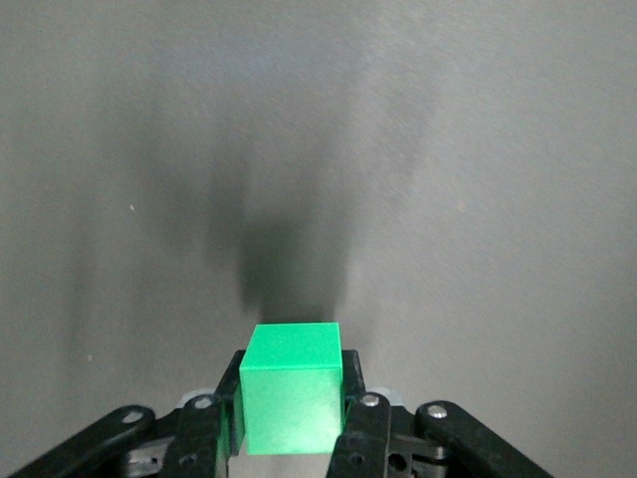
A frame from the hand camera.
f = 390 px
Question: What's the range from the camera to the green cube? Tell me briefly.
Answer: Depth: 128 mm.

Question: Checking: how far is the spot at (127,26) from my camera right now? Answer in a sentence.
Answer: The spot at (127,26) sits about 144 mm away.

